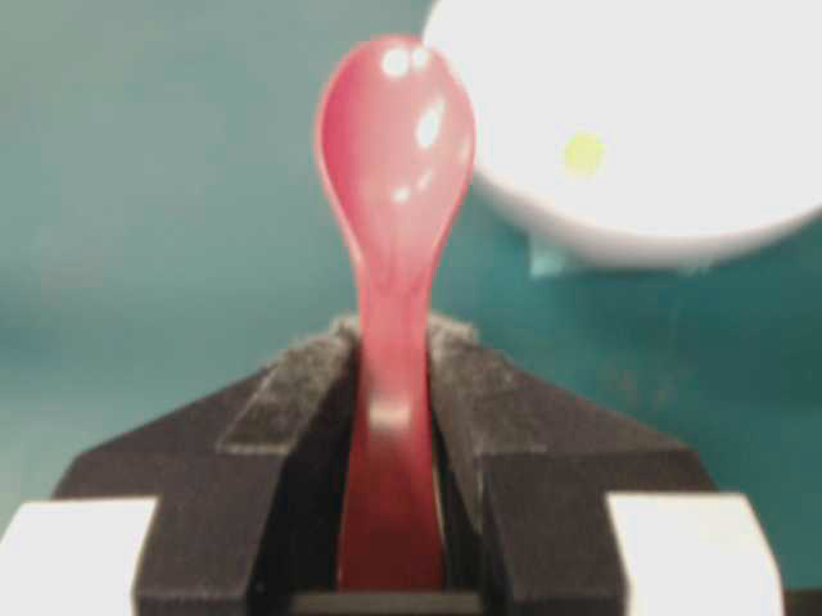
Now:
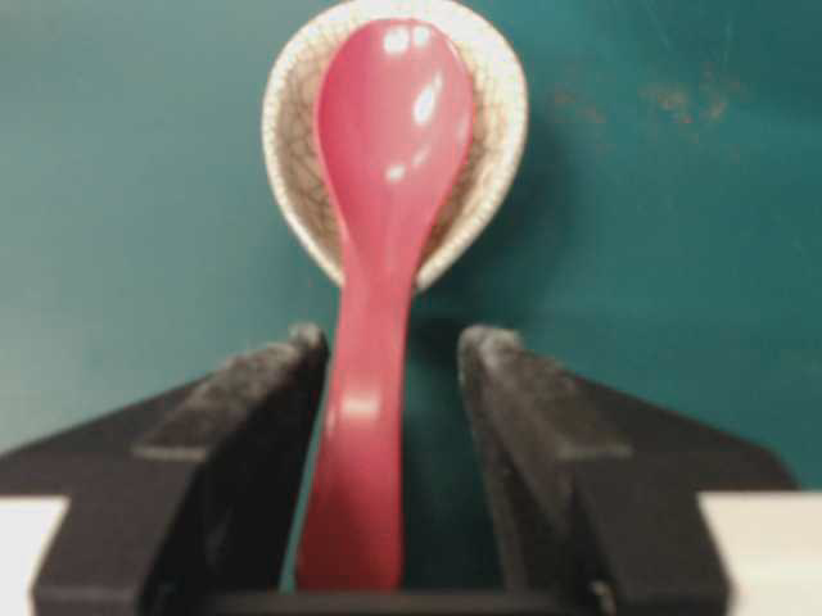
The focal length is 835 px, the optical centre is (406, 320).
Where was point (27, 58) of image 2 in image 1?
[98, 349]
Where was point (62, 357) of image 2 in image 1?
out of view
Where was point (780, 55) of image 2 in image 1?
[717, 342]
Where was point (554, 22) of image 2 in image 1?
[527, 313]
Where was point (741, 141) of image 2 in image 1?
[682, 425]
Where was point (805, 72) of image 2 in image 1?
[738, 358]
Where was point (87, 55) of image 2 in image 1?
[146, 346]
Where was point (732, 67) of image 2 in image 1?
[676, 354]
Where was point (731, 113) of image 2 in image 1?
[674, 398]
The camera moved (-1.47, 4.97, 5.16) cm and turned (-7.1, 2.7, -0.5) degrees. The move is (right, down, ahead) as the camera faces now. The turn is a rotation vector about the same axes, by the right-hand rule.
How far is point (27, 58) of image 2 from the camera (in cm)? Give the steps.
Match in image 1: (98, 349)
Lens distortion: small
With the camera's turn undone = (98, 349) rotated by (7.1, -2.7, 0.5) degrees = (51, 242)
Shift in y = 242 - 58 = 184 px
Pixels from centre = 242 - 320 = -78 px
Depth = (focal length * move down - pixels from centre * move ahead) / shift = (835 * 4.97 - (-78) * 5.16) / 184 = (4149.95 - (-402.48)) / 184 = 4552.43 / 184 = 24.7 cm
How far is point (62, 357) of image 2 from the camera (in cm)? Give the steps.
Match in image 1: out of view, so can't triangulate
Estimated depth: about 19.9 cm
